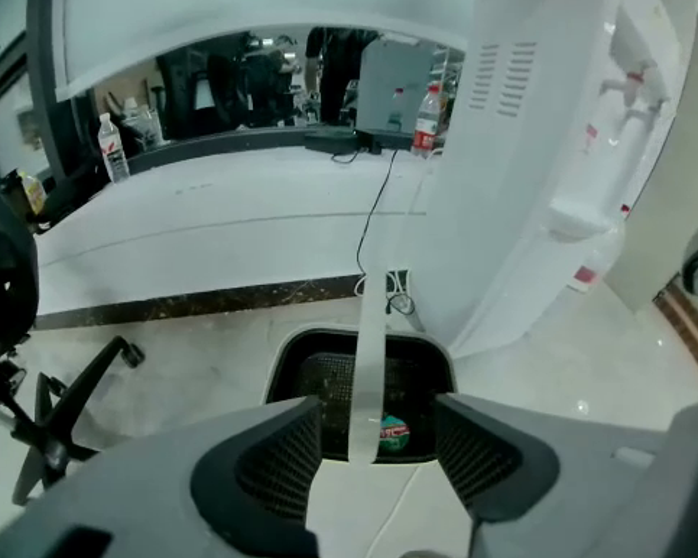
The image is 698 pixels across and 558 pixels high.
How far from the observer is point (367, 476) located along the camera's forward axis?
0.338 meters

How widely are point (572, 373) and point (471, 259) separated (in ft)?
2.061

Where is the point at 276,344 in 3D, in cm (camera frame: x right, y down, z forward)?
(-20.1, 17.8, 57.9)

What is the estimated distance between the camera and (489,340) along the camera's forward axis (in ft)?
1.551

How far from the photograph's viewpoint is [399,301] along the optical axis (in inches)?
25.37

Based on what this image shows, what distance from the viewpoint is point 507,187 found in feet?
0.871

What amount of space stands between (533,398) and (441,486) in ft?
1.198

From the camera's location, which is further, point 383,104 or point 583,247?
point 383,104

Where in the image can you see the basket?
(330, 376)

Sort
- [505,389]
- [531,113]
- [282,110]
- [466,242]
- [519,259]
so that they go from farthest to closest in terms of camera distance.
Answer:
1. [282,110]
2. [505,389]
3. [466,242]
4. [519,259]
5. [531,113]

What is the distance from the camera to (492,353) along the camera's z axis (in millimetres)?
532

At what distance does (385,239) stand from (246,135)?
1.772 feet

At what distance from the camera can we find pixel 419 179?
0.475m

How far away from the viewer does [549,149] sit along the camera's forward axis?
18.5cm

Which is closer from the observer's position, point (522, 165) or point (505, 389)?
point (522, 165)

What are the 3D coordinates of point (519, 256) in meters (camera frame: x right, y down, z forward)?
(0.261, -0.039, 0.275)

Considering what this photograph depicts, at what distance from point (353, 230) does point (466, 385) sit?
49.4cm

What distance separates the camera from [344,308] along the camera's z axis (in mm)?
671
